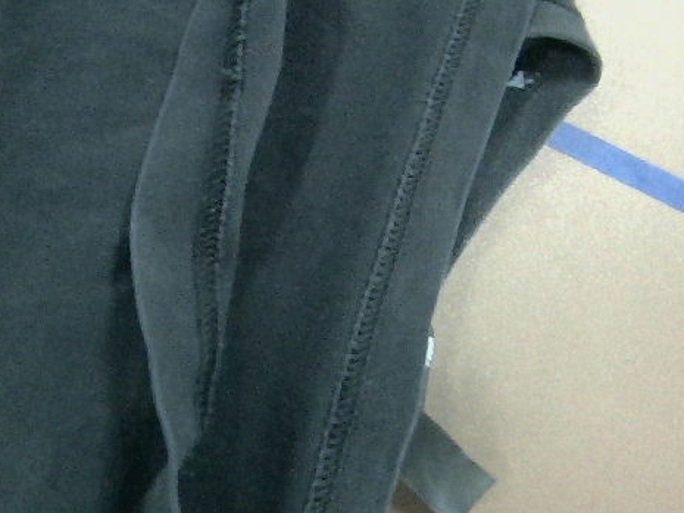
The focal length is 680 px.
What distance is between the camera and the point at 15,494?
0.154 m

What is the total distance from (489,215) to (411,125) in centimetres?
3.5

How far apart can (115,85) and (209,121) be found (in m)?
0.028

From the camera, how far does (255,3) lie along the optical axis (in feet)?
0.639

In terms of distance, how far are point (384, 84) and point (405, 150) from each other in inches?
0.84

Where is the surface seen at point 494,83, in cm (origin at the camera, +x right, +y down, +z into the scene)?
(4.4, -5.0, 19.9)

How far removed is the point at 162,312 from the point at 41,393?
34mm

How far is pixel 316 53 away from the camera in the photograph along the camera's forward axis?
0.637ft

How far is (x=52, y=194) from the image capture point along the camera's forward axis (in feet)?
0.566

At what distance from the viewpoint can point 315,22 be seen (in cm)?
19.6

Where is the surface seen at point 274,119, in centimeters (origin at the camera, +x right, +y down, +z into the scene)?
(-1.9, -3.8, 18.9)

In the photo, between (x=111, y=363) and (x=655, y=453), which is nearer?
(x=111, y=363)

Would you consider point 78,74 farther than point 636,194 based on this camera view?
No

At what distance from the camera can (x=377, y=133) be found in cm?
19.1

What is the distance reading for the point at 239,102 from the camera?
187mm

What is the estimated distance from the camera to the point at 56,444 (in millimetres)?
158

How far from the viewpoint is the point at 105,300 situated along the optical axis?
169 millimetres

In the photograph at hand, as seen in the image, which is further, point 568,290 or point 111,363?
point 568,290

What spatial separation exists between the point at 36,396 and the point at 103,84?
0.085 meters

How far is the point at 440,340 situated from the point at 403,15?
0.095m

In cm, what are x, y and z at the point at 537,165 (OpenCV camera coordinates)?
(5.8, -2.7, 20.7)
